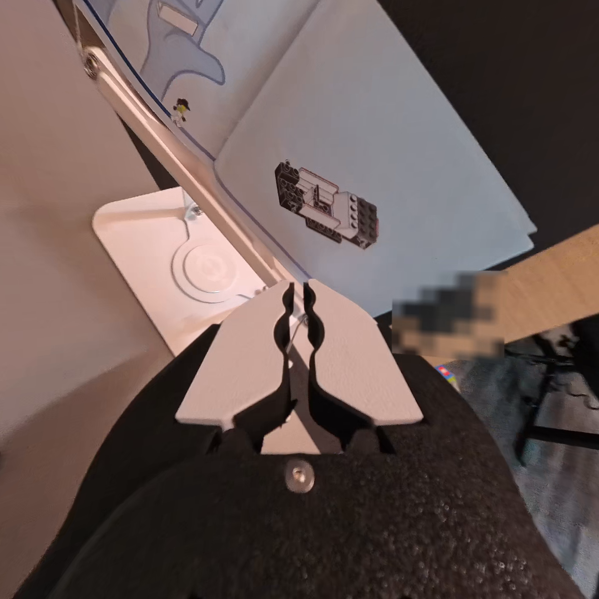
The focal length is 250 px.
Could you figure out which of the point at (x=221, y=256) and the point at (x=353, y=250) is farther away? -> The point at (x=221, y=256).
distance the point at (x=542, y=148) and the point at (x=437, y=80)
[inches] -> Roughly 1.9 inches.
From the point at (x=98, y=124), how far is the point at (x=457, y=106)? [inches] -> Roughly 15.1 inches.
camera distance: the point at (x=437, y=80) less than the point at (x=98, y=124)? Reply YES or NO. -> YES.
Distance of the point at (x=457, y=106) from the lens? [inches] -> Roughly 4.0 inches.
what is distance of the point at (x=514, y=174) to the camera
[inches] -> Roughly 4.1 inches.
